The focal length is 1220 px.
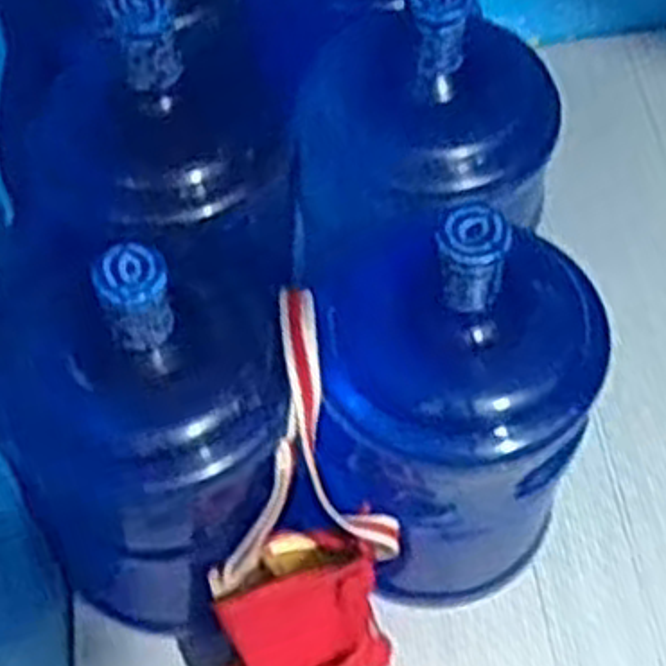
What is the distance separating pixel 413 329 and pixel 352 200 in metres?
0.197

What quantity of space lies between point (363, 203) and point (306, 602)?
1.225 ft

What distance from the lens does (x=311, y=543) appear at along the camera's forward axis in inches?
45.47

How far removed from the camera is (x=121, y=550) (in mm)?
1076

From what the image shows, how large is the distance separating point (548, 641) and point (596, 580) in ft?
0.287

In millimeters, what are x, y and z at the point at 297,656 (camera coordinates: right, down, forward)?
(-33, 296, 1107)

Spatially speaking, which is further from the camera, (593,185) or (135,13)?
(593,185)

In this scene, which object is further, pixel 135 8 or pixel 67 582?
pixel 67 582

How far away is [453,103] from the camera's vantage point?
3.762ft

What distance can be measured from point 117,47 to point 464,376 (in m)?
0.418

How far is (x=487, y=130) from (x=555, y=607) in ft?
1.613

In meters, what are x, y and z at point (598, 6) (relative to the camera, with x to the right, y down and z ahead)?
(0.340, -0.419, 1.607)

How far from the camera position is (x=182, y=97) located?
112.5cm

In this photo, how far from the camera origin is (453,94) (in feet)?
3.738

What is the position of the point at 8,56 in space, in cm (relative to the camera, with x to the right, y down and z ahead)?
(-34.8, -29.5, 130.5)

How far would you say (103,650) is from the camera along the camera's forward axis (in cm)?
119.7

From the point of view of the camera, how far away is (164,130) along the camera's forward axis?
3.687 ft

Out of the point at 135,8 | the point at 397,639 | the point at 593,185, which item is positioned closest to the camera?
the point at 135,8

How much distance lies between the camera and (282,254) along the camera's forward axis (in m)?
1.187

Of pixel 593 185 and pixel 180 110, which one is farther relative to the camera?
pixel 593 185

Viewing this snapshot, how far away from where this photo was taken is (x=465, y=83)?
3.725ft

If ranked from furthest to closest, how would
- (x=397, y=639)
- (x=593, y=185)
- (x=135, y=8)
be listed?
(x=593, y=185) → (x=397, y=639) → (x=135, y=8)

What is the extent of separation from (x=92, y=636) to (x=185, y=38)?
1.928ft
